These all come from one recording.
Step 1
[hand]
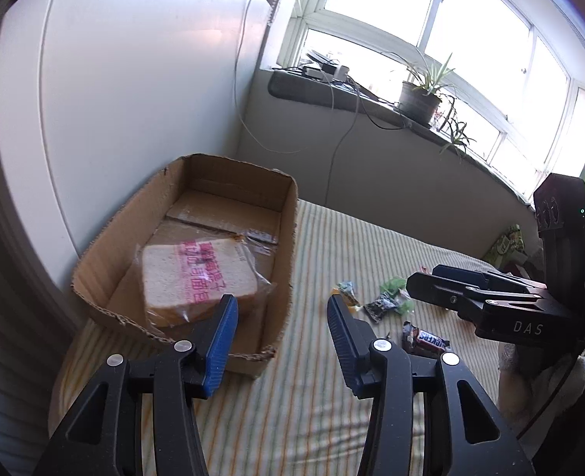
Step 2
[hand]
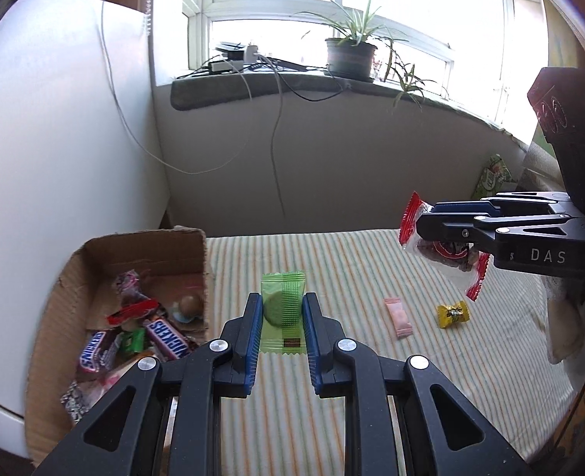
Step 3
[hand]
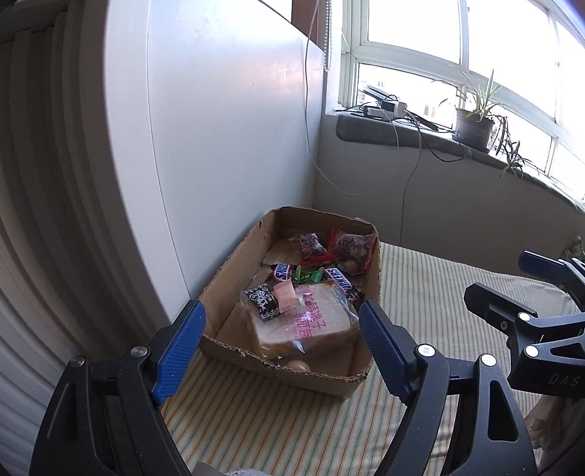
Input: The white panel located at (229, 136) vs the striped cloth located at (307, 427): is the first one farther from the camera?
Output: Yep.
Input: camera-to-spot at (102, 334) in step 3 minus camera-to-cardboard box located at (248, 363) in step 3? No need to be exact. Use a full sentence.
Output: The camera's distance to the spot at (102, 334) in step 3 is greater than its distance to the cardboard box located at (248, 363) in step 3 by 41 mm.
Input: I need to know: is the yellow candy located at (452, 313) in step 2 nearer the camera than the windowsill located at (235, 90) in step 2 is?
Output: Yep.
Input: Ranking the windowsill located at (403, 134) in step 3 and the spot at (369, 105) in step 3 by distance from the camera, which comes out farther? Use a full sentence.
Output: Seen from the camera, of the windowsill located at (403, 134) in step 3 and the spot at (369, 105) in step 3 the further one is the spot at (369, 105) in step 3.
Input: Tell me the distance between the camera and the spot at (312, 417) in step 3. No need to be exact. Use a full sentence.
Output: The distance from the camera to the spot at (312, 417) in step 3 is 177 mm.
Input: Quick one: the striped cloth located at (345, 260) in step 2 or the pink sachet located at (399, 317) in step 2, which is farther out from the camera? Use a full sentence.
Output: Measured from the camera, the farther of the pink sachet located at (399, 317) in step 2 and the striped cloth located at (345, 260) in step 2 is the striped cloth.
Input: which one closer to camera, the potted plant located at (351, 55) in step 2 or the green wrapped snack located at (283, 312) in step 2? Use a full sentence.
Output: Of the green wrapped snack located at (283, 312) in step 2 and the potted plant located at (351, 55) in step 2, the one nearer the lens is the green wrapped snack.
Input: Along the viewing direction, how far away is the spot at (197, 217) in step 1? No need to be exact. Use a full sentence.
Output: From the lens, the spot at (197, 217) in step 1 is about 291 mm away.
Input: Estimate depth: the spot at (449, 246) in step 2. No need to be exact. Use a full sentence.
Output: The spot at (449, 246) in step 2 sits 141 mm from the camera.
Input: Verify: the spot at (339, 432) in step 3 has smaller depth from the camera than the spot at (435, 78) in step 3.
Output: Yep.
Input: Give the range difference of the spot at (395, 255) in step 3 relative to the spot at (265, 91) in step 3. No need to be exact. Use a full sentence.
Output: With the spot at (265, 91) in step 3 set to zero depth, the spot at (395, 255) in step 3 sits at 105 mm.
